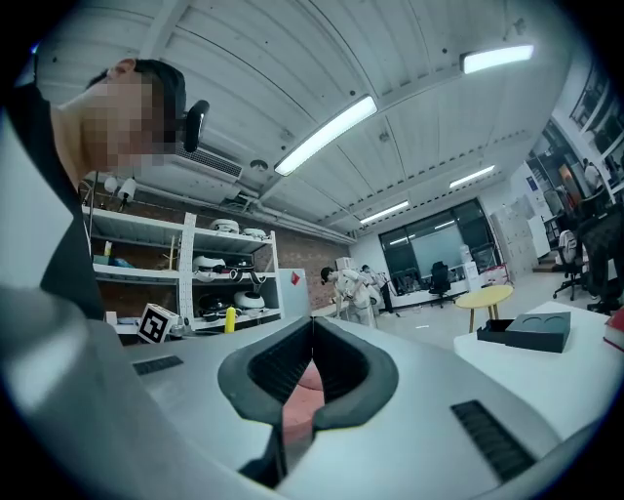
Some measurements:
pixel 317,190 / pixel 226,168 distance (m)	1.6
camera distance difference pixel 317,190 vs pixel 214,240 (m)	1.2
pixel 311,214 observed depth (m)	3.6
